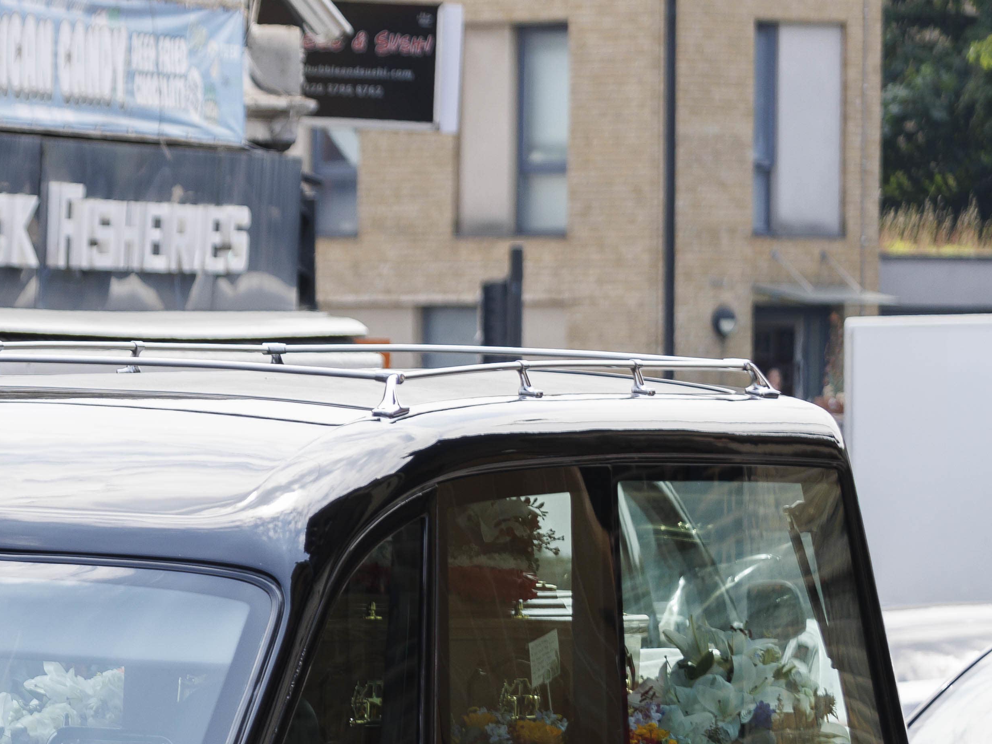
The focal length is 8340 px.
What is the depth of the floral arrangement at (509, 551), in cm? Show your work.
Edge pixels: (509, 497), (509, 617)
Physical span ~ 25.9 cm
Span in the image = 617 - 497 = 120 px
Depth = focal length * physical span / span in the image = 8340 * 25.9 / 120 = 1800.0 cm
